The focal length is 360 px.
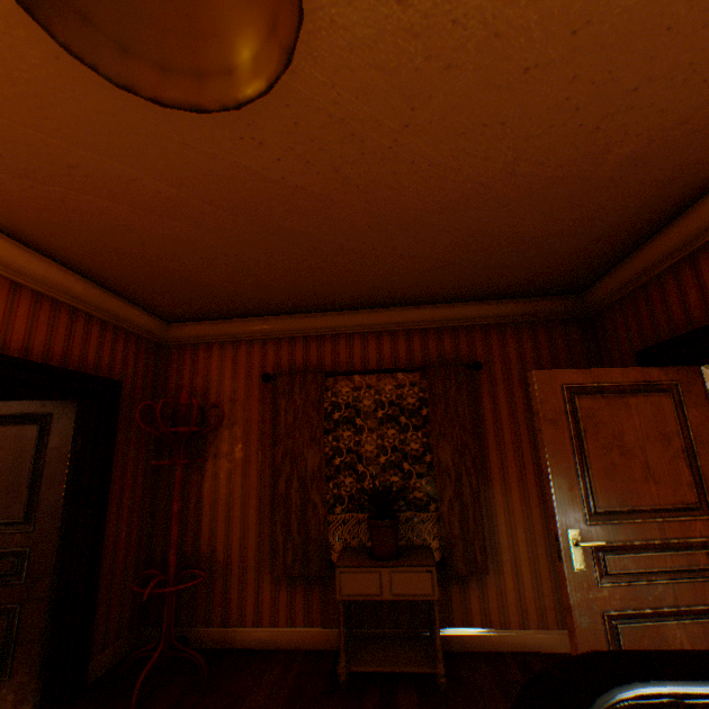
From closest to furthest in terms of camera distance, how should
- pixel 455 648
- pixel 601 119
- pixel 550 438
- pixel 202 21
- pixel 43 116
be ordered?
pixel 202 21 → pixel 43 116 → pixel 601 119 → pixel 550 438 → pixel 455 648

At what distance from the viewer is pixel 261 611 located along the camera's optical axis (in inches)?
134

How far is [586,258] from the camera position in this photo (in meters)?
2.98

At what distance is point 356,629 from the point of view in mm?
3279

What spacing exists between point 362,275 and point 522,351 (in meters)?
1.89

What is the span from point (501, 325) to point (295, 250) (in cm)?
234

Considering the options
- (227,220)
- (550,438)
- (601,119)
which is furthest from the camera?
(550,438)

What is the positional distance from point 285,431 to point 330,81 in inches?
117

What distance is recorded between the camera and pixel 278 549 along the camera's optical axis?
11.2 ft

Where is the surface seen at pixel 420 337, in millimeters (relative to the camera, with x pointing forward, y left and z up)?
(3869, -706, 189)

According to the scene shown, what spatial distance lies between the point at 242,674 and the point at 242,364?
274cm

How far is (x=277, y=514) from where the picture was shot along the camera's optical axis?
3.48 m

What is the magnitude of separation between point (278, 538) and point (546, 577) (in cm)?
246

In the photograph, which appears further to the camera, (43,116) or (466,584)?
(466,584)

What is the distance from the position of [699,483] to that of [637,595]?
2.88 ft

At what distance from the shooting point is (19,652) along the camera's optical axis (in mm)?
2635

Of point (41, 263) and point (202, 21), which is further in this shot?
point (41, 263)

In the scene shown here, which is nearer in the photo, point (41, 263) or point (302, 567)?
point (41, 263)

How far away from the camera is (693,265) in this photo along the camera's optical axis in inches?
97.1

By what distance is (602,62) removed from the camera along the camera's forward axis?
4.65 feet

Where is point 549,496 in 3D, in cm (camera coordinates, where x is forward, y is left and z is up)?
(242, -131, -96)

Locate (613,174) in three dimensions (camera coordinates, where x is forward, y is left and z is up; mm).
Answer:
(2035, -1465, 1015)

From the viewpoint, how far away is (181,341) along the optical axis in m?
4.09
